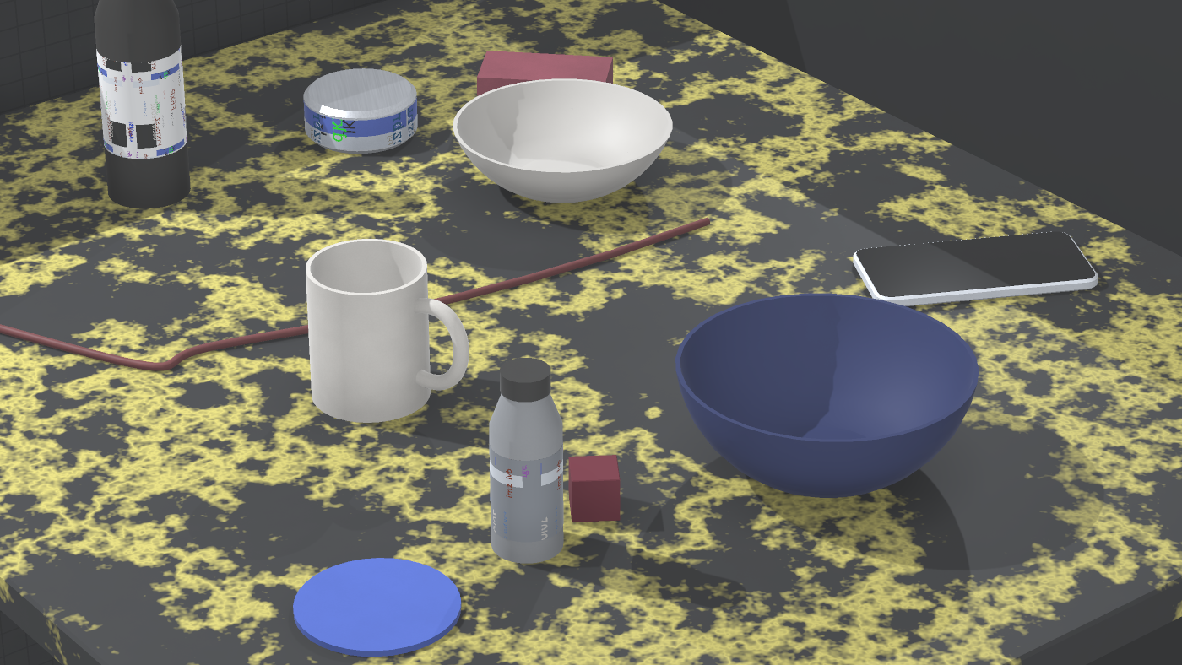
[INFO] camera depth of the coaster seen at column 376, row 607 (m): 1.89
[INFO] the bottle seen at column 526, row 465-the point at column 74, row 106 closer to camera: bottle seen at column 526, row 465
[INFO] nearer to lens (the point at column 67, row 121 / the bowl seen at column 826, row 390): bowl seen at column 826, row 390
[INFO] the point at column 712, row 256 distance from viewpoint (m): 2.29
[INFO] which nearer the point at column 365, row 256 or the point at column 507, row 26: point at column 365, row 256
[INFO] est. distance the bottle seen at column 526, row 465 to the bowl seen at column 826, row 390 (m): 0.26
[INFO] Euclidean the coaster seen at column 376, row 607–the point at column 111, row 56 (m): 0.58
